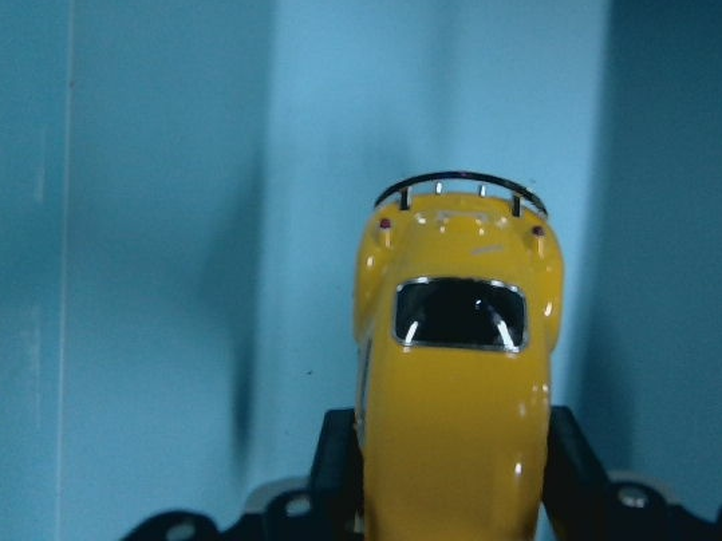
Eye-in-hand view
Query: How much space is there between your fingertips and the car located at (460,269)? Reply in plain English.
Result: The gap between the jaw tips and the car located at (460,269) is about 0.057 m.
